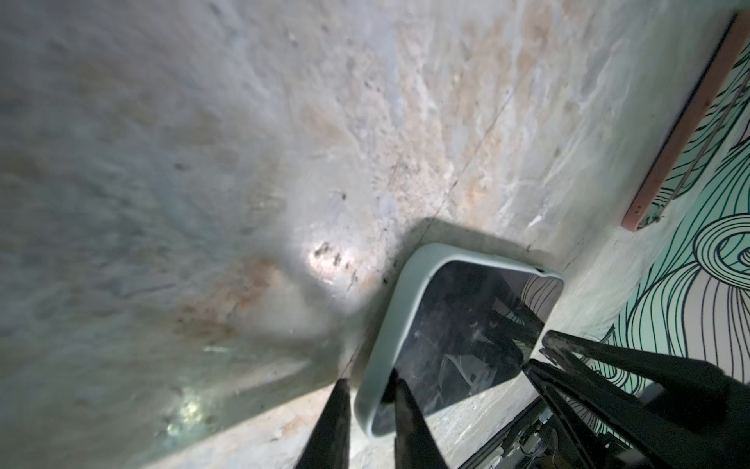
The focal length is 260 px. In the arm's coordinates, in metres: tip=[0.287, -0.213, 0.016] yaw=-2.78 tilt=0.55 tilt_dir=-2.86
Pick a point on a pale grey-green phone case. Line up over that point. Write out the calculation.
Pale grey-green phone case: pixel (399, 309)
Where the gripper would land: (367, 393)
Gap right in the image ≈ 0.014 m
Gap up in the image ≈ 0.029 m
Image right, in the arm's axes = (cos(yaw), sin(yaw)) = (cos(-2.78), sin(-2.78)) = (-0.935, -0.354)
Image up, in the arm's axes = (-sin(yaw), cos(yaw)) = (0.354, -0.935)
Move = gap right × image right + gap up × image up = 0.014 × (-0.935, -0.354) + 0.029 × (0.354, -0.935) = (-0.003, -0.032) m
Target = tip + move = (0.287, -0.213) + (-0.003, -0.032) = (0.284, -0.245) m
Length of the move = √((-0.003)² + (-0.032)²) = 0.032 m
Lined up to begin with (within 0.02 m)? 0.032 ≥ 0.02, so no
